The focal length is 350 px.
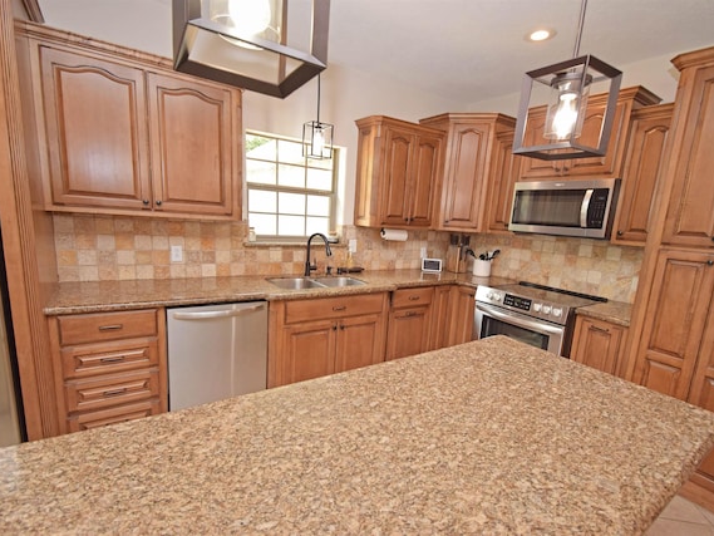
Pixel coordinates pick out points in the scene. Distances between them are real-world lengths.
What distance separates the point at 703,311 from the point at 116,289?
10.4 feet

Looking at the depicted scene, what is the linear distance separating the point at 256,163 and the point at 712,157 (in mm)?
2755

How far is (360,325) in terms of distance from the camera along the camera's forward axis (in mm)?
2635

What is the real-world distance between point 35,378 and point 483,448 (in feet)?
6.39

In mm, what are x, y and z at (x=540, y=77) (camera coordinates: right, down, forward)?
(541, -563, 1035)

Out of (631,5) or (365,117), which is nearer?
(631,5)

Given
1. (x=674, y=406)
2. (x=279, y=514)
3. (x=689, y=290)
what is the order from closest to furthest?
(x=279, y=514), (x=674, y=406), (x=689, y=290)

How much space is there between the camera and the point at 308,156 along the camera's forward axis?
2572 mm

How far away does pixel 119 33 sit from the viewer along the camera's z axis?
2.11 meters

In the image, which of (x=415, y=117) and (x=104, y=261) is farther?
(x=415, y=117)

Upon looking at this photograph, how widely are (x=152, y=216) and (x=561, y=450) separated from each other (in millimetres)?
2208

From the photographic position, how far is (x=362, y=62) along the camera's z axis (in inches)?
111

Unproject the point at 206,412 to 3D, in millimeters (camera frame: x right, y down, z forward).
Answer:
(-368, 353, 865)

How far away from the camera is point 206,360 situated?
206cm

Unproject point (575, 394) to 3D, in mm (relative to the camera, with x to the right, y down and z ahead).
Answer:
(644, 373, 1032)

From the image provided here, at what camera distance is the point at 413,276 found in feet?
10.2

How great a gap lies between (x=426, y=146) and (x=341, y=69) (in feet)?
3.09

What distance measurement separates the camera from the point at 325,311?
2434mm

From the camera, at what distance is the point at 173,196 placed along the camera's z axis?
6.90 feet

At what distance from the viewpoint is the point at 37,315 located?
159 centimetres

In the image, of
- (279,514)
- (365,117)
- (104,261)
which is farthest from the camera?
(365,117)

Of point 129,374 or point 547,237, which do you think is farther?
point 547,237

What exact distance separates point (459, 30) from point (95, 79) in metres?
2.12
